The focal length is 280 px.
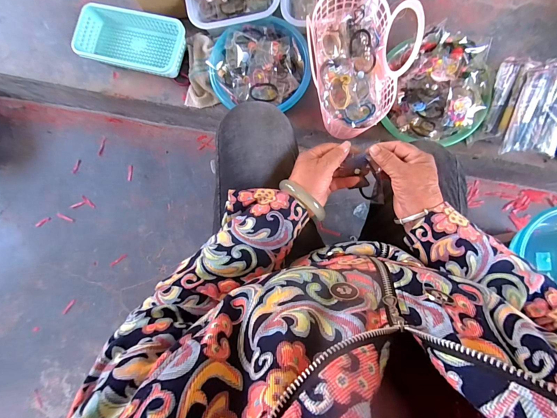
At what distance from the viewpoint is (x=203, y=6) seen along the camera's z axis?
645 millimetres

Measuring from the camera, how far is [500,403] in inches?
4.60

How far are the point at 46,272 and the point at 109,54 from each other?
2.259 ft

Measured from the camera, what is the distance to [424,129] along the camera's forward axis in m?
0.589

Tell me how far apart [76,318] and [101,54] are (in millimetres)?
802

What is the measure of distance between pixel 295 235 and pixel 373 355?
220mm

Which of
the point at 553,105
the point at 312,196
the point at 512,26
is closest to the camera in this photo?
the point at 312,196

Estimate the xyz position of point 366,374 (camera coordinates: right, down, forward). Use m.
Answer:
(0.045, 0.085, 0.139)

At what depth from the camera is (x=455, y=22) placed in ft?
2.174

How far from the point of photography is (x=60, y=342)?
0.898 metres

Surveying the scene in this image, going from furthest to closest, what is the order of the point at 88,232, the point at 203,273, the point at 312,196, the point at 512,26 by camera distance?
the point at 88,232 → the point at 512,26 → the point at 312,196 → the point at 203,273

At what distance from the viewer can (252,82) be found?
2.040 ft

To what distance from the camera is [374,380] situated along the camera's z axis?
5.53 inches

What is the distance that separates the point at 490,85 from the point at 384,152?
42.5 cm

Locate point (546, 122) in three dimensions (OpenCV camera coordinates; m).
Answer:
(0.526, -0.169, 0.533)

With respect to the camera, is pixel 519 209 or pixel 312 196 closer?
pixel 312 196

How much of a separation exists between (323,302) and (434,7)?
791 mm

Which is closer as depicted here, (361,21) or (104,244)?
(361,21)

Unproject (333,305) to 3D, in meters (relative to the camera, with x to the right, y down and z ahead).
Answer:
(0.045, 0.080, 0.226)

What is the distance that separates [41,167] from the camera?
3.017 feet

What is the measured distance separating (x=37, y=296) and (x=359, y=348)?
1.121 meters

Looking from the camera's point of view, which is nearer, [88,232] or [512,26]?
[512,26]

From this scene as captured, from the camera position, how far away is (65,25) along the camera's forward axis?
751 millimetres
